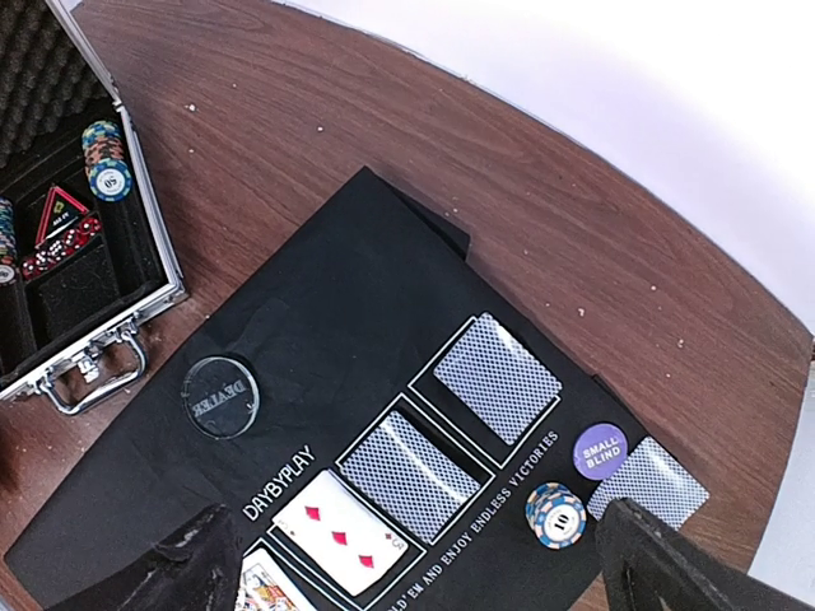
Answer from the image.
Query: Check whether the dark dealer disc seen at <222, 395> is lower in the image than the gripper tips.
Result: No.
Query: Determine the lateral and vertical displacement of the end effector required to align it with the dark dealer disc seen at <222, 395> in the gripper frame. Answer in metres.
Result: You'd move 0.140 m left and 0.089 m down.
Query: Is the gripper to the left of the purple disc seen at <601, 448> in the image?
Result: Yes.
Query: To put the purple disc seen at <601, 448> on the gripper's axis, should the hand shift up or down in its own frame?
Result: It's down in the gripper's frame.
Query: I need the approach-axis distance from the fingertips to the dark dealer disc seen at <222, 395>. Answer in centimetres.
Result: 17.5 cm ahead.
